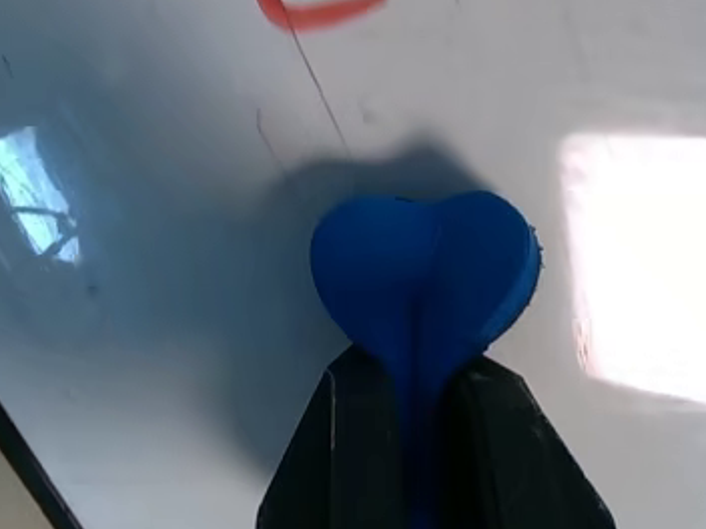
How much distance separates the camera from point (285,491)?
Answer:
Depth: 9.0 cm.
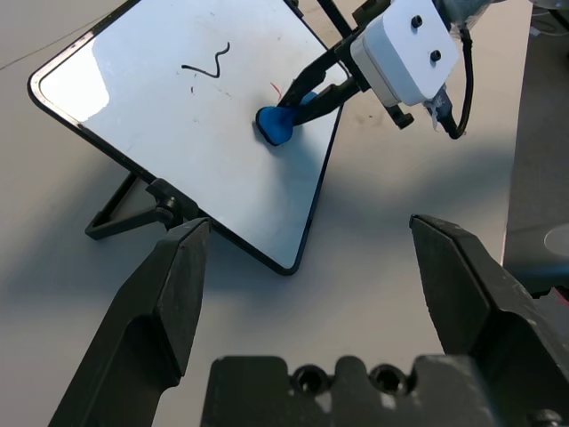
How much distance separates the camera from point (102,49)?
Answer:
Depth: 21.2 cm.
